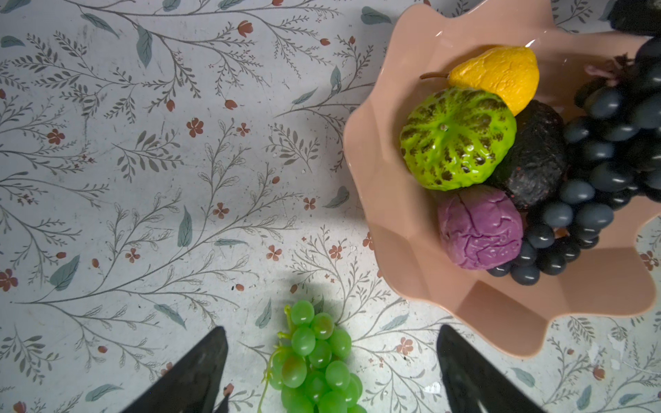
Looking at this photo's reflection in a mirror, which side of the picture is the yellow fruit at <503, 72> on, left or right?
left
If the gripper is at the image centre, which way, left or right, must it move in the image to reach the black avocado?
right
Measuring the gap starting at the black avocado and ending at the gripper, which direction would the ruler point, from the camera's view, left or right?
left
